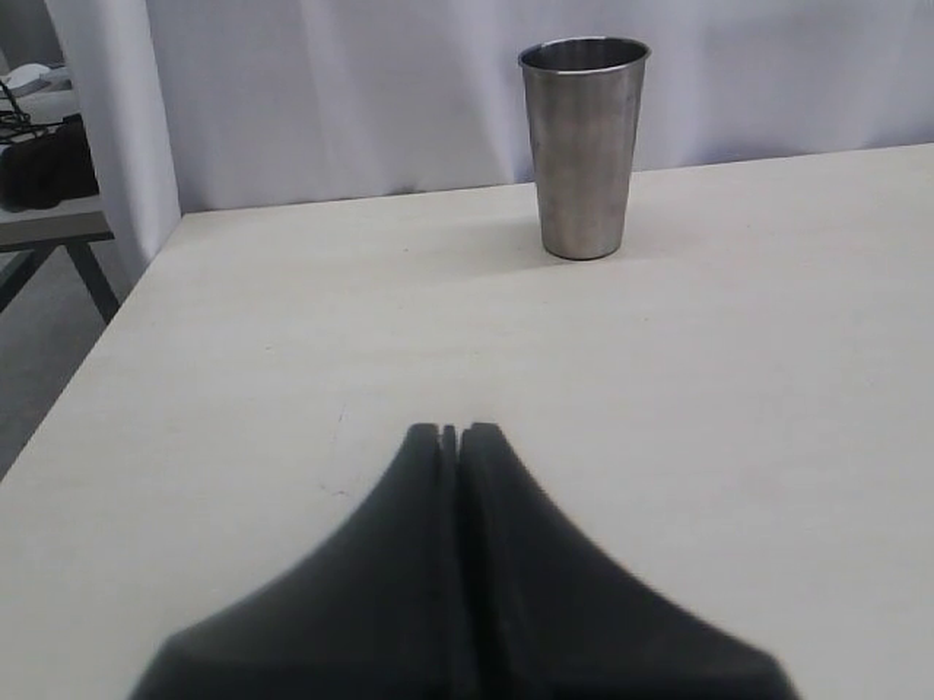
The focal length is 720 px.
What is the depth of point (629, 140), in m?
0.52
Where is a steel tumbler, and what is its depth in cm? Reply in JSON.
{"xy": [585, 146], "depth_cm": 50.7}
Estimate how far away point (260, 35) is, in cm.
62.6
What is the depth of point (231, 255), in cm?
63.9
